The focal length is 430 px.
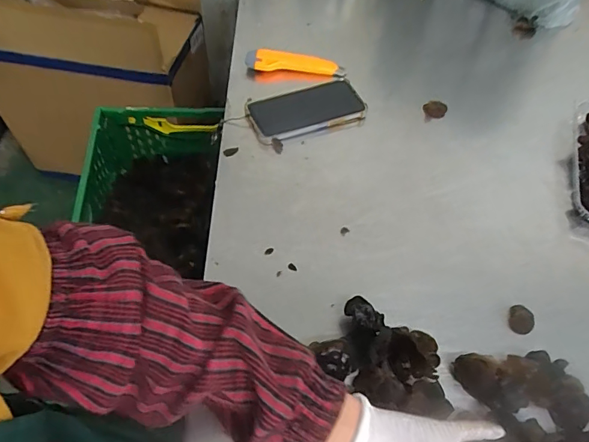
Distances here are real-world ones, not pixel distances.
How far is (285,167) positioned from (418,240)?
0.19m

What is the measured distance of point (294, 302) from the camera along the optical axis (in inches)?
18.45

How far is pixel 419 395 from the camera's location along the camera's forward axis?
0.40 metres

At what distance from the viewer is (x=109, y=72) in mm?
1140

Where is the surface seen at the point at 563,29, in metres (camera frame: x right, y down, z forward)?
(0.505, -0.360, 0.815)

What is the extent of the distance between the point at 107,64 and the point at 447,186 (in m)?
0.94

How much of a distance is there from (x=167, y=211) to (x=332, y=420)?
0.63 m

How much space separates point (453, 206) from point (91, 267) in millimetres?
436

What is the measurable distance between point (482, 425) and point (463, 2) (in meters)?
0.83

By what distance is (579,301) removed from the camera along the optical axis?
1.610 feet

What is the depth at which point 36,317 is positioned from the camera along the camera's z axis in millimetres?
246

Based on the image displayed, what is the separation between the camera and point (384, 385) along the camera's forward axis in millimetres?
412

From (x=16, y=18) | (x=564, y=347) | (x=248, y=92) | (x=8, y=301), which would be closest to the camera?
(x=8, y=301)

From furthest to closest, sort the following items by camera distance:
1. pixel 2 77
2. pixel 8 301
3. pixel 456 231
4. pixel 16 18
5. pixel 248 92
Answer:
pixel 2 77 > pixel 16 18 > pixel 248 92 > pixel 456 231 > pixel 8 301

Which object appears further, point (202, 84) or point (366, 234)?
point (202, 84)

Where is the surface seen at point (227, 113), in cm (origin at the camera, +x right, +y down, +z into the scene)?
(-9.6, -15.3, 62.1)

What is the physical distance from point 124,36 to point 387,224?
84.6 cm

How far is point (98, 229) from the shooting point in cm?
32.5

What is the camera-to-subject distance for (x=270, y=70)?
680 mm

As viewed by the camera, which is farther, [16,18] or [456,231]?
[16,18]

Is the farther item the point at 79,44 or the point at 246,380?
the point at 79,44

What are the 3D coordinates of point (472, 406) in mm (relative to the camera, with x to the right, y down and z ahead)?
(175, 182, 427)

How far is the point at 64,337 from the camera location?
0.27 meters
